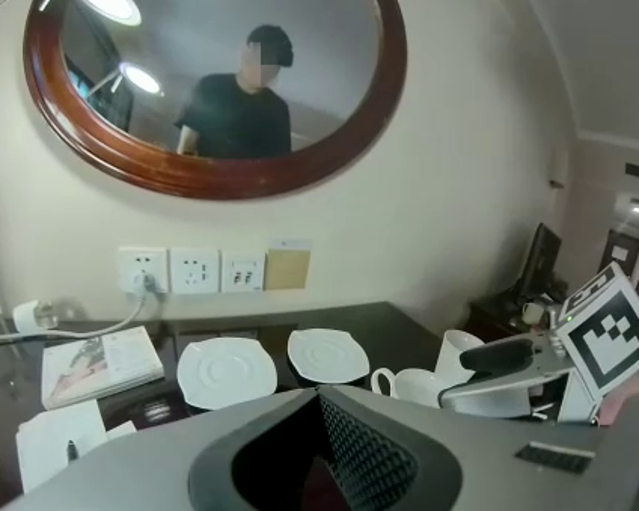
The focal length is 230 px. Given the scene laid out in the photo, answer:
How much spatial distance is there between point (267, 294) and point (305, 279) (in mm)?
96

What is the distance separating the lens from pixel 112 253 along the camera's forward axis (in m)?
0.324

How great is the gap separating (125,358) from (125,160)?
304 mm

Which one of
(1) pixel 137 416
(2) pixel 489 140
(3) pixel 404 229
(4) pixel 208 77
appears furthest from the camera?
(2) pixel 489 140

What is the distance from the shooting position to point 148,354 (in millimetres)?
273

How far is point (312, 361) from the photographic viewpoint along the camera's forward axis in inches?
14.16

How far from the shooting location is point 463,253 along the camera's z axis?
2.870 feet

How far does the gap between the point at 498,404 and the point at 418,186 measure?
61.1cm

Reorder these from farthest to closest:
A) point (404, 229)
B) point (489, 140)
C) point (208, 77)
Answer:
1. point (489, 140)
2. point (404, 229)
3. point (208, 77)

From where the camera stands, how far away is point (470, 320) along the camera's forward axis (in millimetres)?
1073

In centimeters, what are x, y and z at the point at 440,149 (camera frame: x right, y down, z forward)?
(37.8, -33.5, 63.4)

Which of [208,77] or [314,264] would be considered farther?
[314,264]

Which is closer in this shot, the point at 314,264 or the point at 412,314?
the point at 314,264

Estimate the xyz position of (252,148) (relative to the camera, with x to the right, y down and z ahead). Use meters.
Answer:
(-0.120, -0.195, 0.384)

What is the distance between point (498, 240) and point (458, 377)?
3.526ft

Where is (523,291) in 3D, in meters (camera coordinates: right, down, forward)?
(1.120, 0.181, 0.987)

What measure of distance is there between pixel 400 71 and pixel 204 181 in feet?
1.771

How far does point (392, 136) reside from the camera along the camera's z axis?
1.767 feet

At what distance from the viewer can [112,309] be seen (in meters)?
0.341

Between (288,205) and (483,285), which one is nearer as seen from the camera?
(288,205)

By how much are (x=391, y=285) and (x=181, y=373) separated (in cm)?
60.4

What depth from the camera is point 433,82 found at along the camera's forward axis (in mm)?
547

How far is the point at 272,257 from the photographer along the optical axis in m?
0.481
